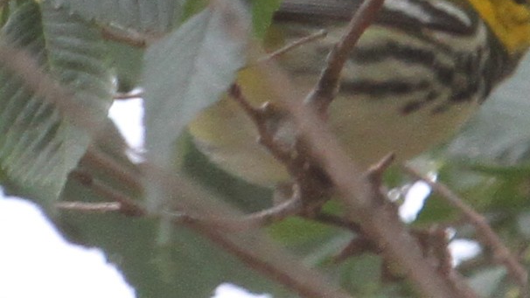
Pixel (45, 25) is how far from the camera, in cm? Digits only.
40.1

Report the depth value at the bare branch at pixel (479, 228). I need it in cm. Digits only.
48.7

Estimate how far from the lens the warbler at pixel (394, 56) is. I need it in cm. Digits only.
50.5

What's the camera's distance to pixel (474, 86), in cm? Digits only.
52.8

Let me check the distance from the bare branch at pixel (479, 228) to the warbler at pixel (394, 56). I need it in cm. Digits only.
5.4

